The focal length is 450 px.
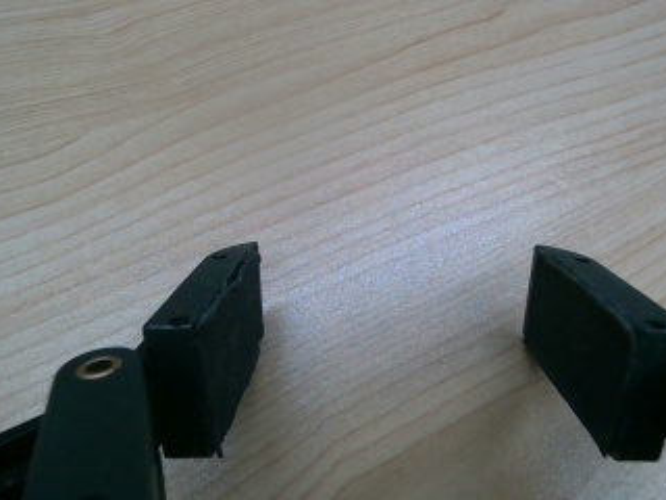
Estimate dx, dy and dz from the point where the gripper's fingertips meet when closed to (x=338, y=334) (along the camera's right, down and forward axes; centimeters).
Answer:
(-1.3, 1.2, -0.6)

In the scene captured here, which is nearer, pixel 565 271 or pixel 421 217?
pixel 565 271

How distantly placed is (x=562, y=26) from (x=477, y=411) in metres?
0.150

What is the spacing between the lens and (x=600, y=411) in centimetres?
7.0

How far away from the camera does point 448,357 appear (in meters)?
0.104

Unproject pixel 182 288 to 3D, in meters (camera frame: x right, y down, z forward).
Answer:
(-0.024, 0.006, 0.074)

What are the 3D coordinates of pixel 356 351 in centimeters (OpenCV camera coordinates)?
(0.6, 2.3, 10.5)

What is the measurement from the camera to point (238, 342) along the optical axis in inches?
3.11

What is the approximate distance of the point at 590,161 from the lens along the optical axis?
0.436 feet

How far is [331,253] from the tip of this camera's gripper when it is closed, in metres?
0.017

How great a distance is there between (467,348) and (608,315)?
0.041m

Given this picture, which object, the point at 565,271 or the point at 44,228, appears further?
the point at 44,228

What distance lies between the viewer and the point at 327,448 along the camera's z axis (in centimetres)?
9.4

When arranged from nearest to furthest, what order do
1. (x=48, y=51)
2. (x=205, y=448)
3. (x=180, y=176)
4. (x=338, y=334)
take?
1. (x=205, y=448)
2. (x=338, y=334)
3. (x=180, y=176)
4. (x=48, y=51)

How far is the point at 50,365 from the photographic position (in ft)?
0.344

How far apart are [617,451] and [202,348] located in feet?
0.211

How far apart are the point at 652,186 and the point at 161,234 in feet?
0.460

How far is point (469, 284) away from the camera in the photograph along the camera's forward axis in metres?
0.113

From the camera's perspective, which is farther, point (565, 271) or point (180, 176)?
point (180, 176)

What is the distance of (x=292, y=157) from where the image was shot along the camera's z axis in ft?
0.444

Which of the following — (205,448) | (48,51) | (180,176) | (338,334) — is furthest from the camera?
(48,51)

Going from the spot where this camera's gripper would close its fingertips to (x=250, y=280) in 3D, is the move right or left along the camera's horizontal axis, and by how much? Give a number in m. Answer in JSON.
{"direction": "left", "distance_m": 0.030}

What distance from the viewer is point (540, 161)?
0.133m

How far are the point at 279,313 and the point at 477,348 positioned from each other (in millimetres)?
48

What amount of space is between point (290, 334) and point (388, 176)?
0.178ft

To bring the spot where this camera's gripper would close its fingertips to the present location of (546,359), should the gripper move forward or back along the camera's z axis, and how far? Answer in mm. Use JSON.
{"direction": "back", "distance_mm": 25}

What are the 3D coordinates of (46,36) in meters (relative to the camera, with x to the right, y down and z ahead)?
(-0.103, -0.077, 0.167)
